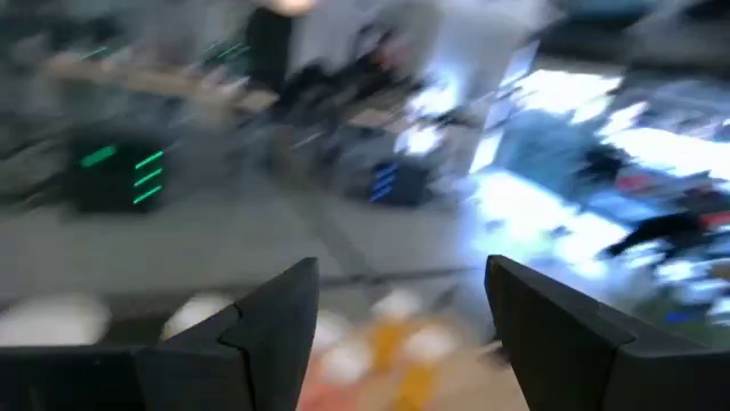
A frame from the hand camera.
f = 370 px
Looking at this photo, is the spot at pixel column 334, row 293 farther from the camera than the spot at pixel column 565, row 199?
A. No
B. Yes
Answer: A
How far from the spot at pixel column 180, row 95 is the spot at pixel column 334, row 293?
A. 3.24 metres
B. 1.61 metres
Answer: B
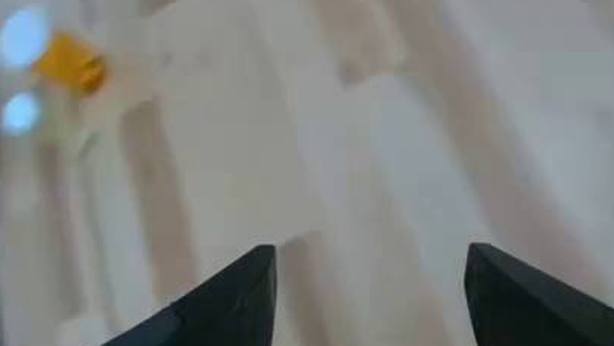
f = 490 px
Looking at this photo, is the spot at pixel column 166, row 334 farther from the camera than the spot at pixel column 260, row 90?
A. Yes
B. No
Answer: B
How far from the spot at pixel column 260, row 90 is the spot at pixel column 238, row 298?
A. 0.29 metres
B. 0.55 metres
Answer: A
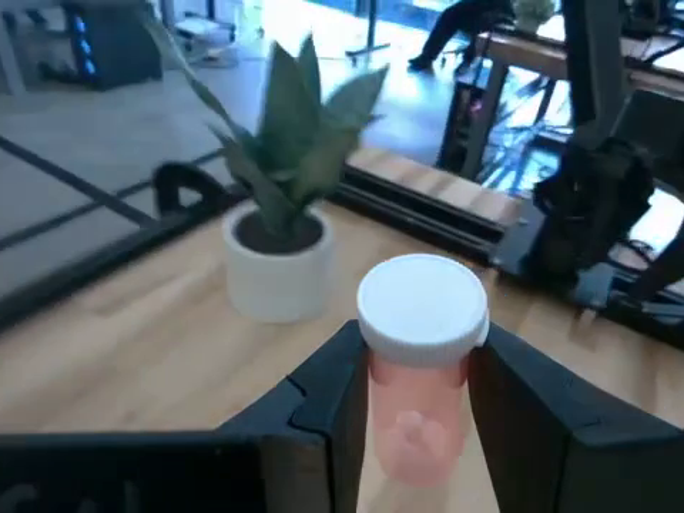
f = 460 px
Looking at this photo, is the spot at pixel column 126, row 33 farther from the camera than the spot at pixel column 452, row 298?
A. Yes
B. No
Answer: A
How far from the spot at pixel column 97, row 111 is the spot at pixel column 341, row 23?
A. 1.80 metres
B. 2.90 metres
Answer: B
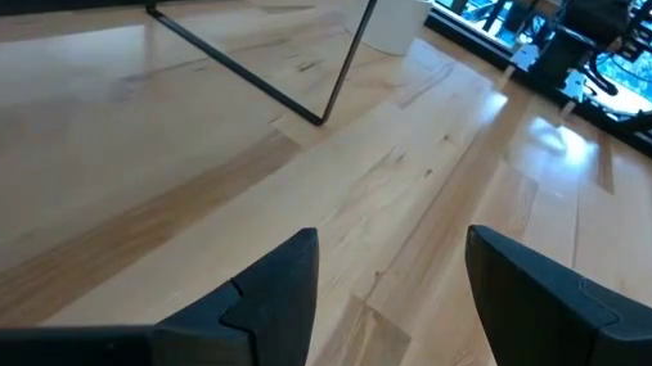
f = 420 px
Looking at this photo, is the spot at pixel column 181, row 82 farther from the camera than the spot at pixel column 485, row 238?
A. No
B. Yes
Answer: B
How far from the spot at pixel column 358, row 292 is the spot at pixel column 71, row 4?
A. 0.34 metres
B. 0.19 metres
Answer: A
